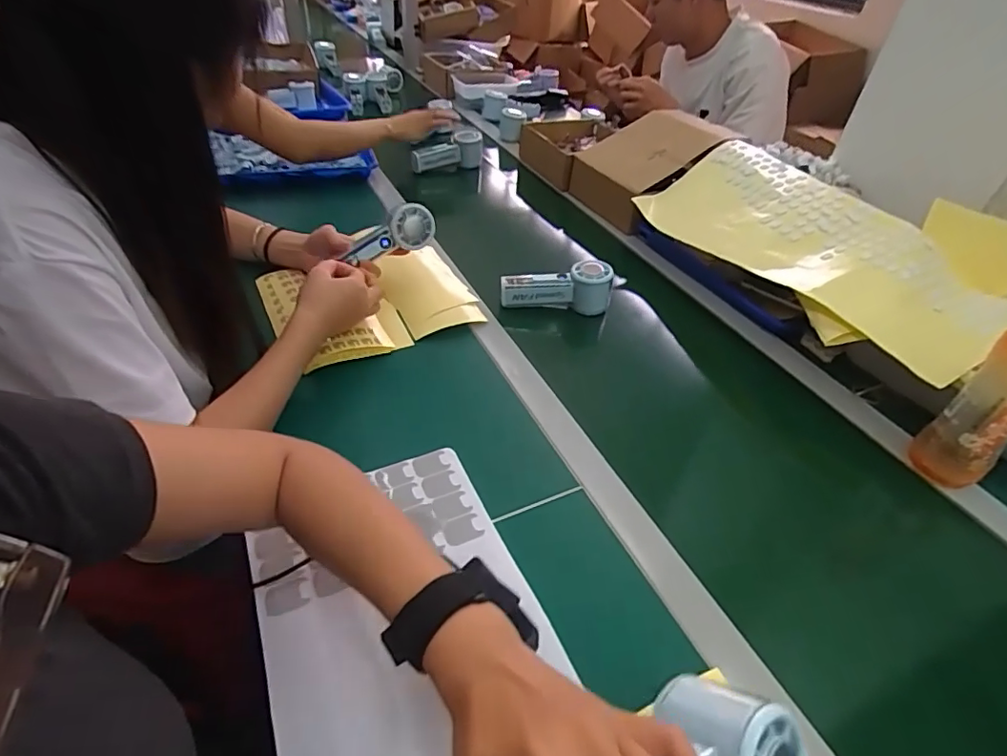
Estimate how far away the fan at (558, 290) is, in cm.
74.1
